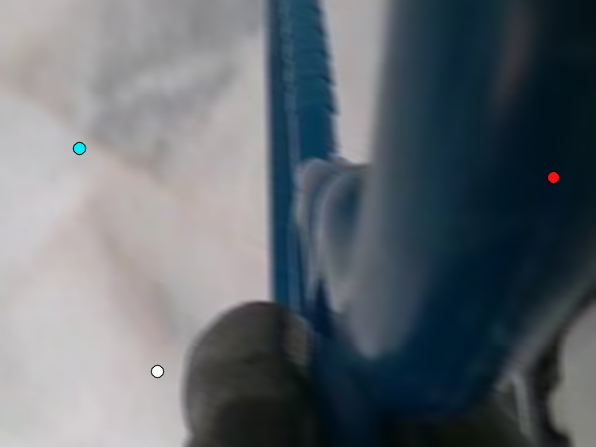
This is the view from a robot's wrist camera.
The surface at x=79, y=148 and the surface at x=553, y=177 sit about 645 mm from each other.
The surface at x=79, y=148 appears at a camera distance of 673 mm.
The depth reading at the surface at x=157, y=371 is 656 mm.
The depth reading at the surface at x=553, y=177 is 63 mm.
